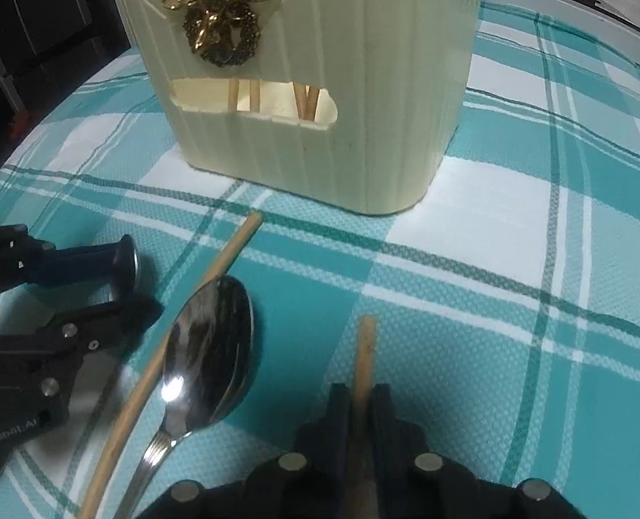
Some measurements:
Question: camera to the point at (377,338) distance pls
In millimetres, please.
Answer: 130 mm

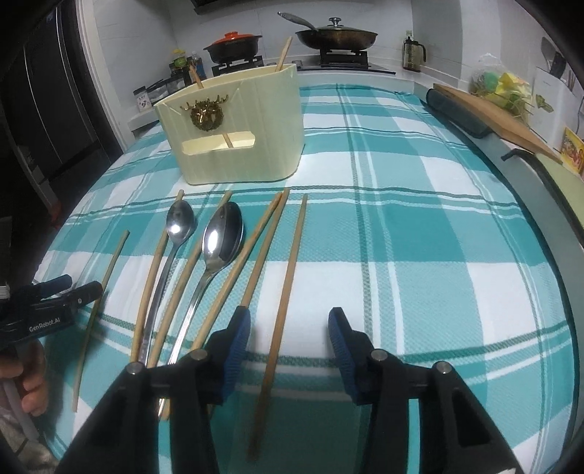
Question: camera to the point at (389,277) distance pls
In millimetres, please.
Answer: 157 mm

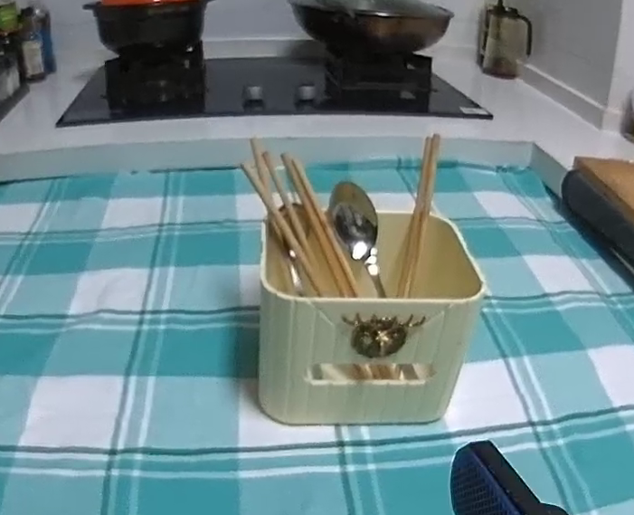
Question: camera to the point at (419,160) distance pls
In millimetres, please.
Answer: 839 mm

